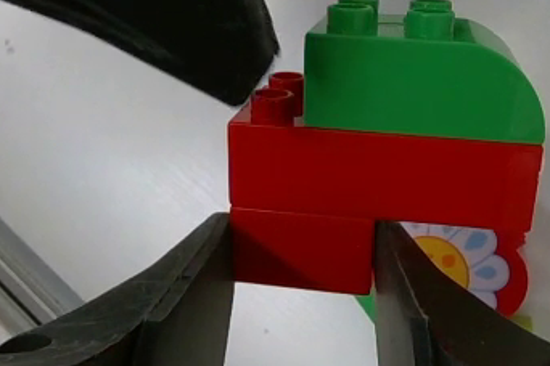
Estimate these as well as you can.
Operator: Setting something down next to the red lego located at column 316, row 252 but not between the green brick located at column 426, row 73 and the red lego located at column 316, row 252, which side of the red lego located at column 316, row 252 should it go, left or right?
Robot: Left.
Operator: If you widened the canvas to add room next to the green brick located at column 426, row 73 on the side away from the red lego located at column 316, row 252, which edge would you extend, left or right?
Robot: Right.
